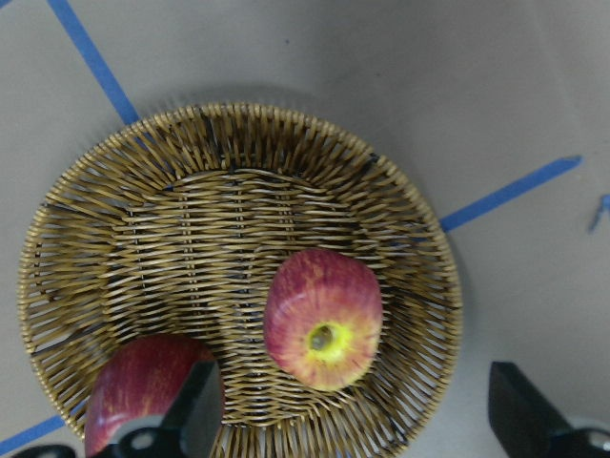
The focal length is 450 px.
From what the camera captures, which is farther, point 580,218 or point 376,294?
point 580,218

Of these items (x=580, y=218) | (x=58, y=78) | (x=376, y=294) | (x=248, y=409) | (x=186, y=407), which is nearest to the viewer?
(x=186, y=407)

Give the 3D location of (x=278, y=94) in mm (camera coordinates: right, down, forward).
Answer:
(-21, -81, 270)

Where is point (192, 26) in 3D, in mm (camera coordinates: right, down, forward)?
(-71, -118, 258)

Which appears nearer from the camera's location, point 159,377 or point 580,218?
point 159,377

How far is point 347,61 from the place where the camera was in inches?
10.42

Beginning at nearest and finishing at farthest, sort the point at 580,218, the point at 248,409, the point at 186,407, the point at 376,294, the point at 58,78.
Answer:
the point at 186,407 → the point at 376,294 → the point at 58,78 → the point at 580,218 → the point at 248,409

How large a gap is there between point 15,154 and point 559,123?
34.0cm

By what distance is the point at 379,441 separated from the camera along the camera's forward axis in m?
0.302

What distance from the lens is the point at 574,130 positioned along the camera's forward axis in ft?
0.912

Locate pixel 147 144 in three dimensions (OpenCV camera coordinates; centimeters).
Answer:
(-9.2, -4.6, 24.5)

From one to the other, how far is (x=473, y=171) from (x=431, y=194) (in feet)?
0.098

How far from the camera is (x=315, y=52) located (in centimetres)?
26.3

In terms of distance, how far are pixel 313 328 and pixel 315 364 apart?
0.020 m

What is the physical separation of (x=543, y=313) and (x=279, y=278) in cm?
19.4

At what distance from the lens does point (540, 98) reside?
0.272 metres

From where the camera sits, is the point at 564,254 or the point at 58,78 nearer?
the point at 58,78

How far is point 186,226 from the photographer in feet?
0.932

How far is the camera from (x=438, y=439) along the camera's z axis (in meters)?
0.342

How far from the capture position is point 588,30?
10.30 inches

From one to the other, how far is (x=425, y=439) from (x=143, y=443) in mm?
295

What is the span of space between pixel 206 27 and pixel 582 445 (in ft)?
0.855

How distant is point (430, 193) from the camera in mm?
289
